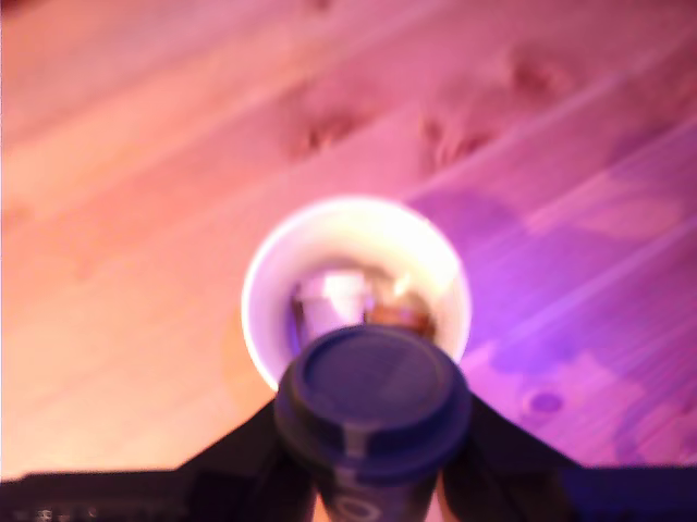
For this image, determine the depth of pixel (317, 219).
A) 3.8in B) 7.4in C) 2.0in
B) 7.4in
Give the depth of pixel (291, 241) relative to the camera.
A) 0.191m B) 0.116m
A) 0.191m
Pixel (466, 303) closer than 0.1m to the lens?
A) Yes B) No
B) No
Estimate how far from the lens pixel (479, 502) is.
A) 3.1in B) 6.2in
A) 3.1in
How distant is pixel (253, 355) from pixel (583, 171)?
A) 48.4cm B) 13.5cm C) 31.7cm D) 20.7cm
D) 20.7cm
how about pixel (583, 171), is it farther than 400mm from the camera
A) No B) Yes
A) No
